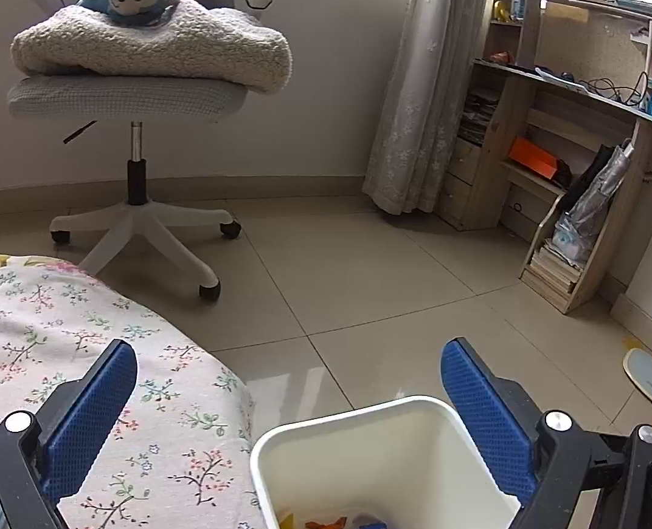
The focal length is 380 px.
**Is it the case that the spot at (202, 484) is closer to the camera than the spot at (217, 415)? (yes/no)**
Yes.

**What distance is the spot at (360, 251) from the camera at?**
Approx. 1.211 m.

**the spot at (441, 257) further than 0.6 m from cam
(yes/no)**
Yes.

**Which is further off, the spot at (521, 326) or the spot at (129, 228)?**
The spot at (521, 326).

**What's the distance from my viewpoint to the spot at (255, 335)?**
Approx. 0.796 m.

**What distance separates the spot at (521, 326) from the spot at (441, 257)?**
Approx. 0.396 m.

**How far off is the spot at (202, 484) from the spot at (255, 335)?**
Approx. 0.543 m.

